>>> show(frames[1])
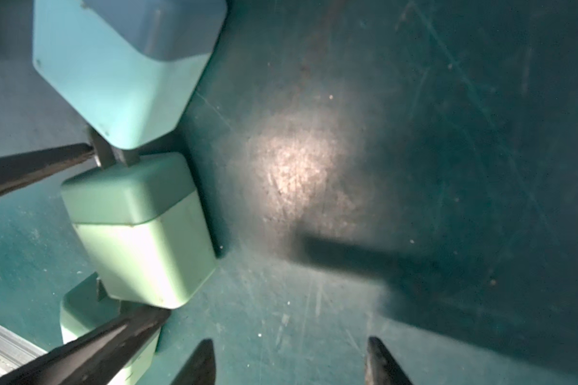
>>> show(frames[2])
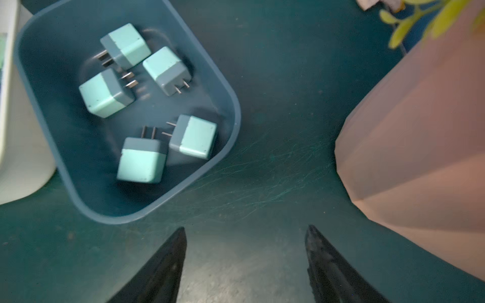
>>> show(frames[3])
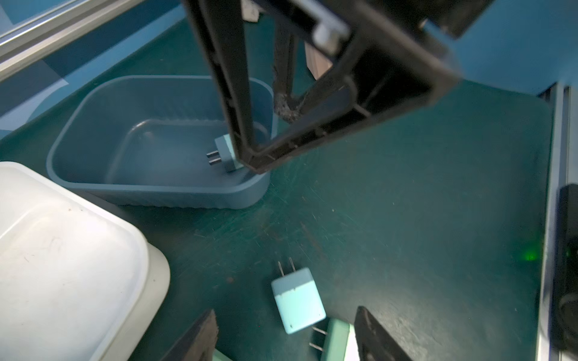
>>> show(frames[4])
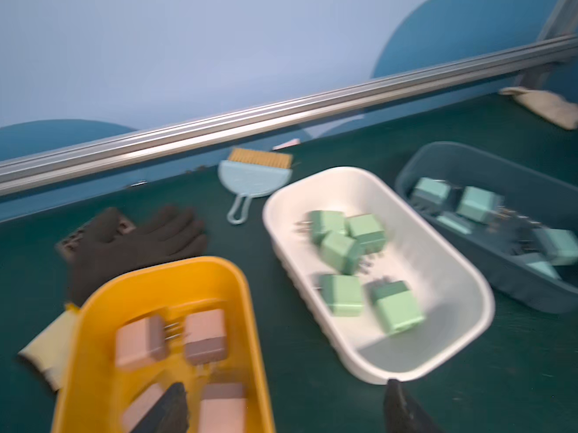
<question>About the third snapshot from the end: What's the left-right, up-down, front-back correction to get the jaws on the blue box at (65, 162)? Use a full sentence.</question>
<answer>To land the fingertips on the blue box at (65, 162), translate the gripper 165 mm to the left, 5 mm up and 67 mm forward.</answer>
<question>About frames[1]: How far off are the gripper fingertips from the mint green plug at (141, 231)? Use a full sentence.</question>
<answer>The mint green plug at (141, 231) lies roughly 61 mm from the fingertips.</answer>
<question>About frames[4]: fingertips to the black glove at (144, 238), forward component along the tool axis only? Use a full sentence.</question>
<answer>Only counting the approach direction, the black glove at (144, 238) is forward of the fingertip plane by 261 mm.</answer>
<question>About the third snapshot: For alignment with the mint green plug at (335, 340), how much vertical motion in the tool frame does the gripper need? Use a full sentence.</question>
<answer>The up/down move of the end effector in its own frame that lines it up with the mint green plug at (335, 340) is 103 mm down.</answer>
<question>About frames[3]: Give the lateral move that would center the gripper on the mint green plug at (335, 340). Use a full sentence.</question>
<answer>The side-to-side move that centers the gripper on the mint green plug at (335, 340) is 44 mm to the right.</answer>
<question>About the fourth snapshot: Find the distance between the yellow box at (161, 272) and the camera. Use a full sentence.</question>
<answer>Looking through the camera, the yellow box at (161, 272) is about 304 mm away.</answer>
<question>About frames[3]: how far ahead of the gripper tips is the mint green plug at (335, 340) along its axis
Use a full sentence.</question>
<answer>Measured along the approach axis, the fingertips are short of the mint green plug at (335, 340) by 42 mm.</answer>
